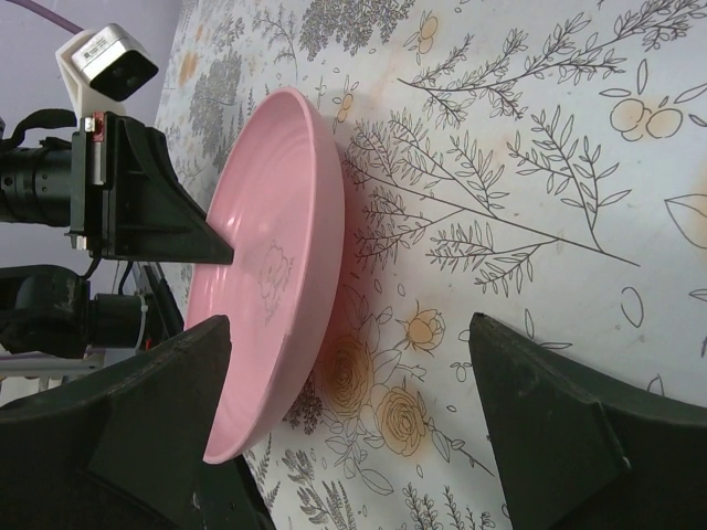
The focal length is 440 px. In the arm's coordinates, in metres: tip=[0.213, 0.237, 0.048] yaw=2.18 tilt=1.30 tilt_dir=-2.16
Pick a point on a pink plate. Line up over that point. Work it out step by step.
Pink plate: at (276, 209)
Going straight down, the gripper lands at: (426, 332)
Gap right in the image ≈ -0.115 m
Gap up in the image ≈ 0.085 m
Image right, in the arm's axes = (cos(yaw), sin(yaw)) = (cos(2.18), sin(2.18)) = (-0.572, 0.820)
Image up, in the arm's axes = (-sin(yaw), cos(yaw)) = (-0.820, -0.572)
Move = gap right × image right + gap up × image up = -0.115 × (-0.572, 0.820) + 0.085 × (-0.820, -0.572) = (-0.004, -0.143) m
Goal = tip + move = (0.213, 0.237) + (-0.004, -0.143) = (0.209, 0.094) m
Distance to move = √((-0.004)² + (-0.143)²) = 0.143 m
Lined up already (within 0.02 m)? 0.143 ≥ 0.02, so no
